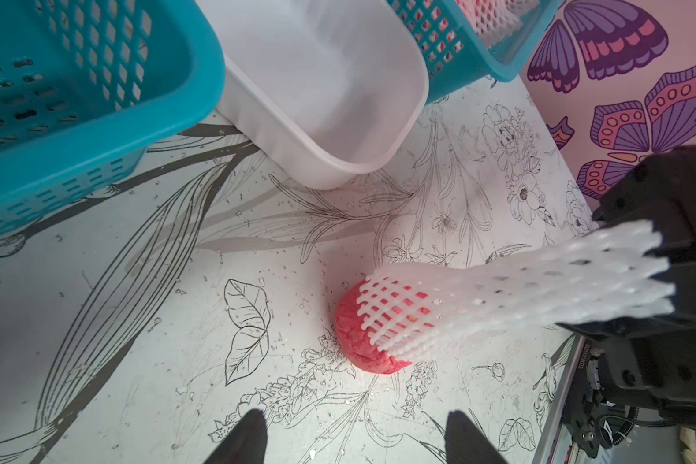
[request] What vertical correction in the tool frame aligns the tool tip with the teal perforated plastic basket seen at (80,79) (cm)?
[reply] Up 9.8 cm
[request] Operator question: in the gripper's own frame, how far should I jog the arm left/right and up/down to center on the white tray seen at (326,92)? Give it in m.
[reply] Left 0.030 m, up 0.093 m
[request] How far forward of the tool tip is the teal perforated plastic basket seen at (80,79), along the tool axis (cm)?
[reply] 14.5 cm
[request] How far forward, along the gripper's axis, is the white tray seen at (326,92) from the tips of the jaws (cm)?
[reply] 26.1 cm
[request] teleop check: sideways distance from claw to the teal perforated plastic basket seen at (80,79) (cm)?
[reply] Left 17.0 cm
